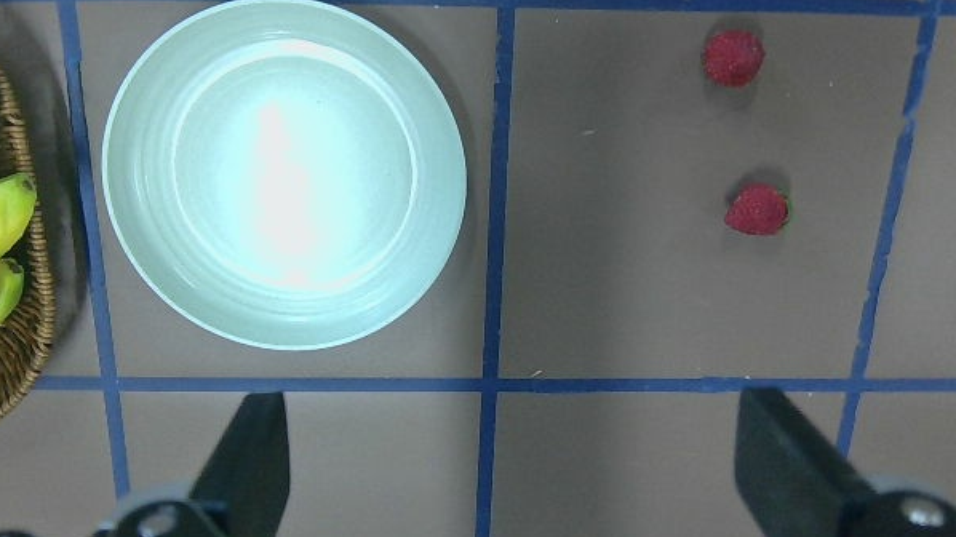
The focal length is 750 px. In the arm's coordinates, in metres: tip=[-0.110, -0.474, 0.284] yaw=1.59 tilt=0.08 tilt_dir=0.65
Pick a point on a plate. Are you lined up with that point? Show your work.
Plate: pixel (286, 162)
Going straight down, the gripper lands at: (465, 166)
Error right in the picture ≈ -0.100 m
Error up in the picture ≈ 0.003 m
Picture right, in the arm's axes = (cos(yaw), sin(yaw)) = (cos(1.59), sin(1.59)) = (-0.019, 1.000)
Picture up, in the arm's axes = (-sin(yaw), cos(yaw)) = (-1.000, -0.019)
Move = error right × picture right + error up × picture up = -0.100 × (-0.019, 1.000) + 0.003 × (-1.000, -0.019) = (-0.001, -0.100) m
Goal = tip + move = (-0.110, -0.474) + (-0.001, -0.100) = (-0.111, -0.574) m
Distance to move = √((-0.001)² + (-0.100)²) = 0.100 m
Lined up (within 0.02 m)? 0.100 ≥ 0.02, so no
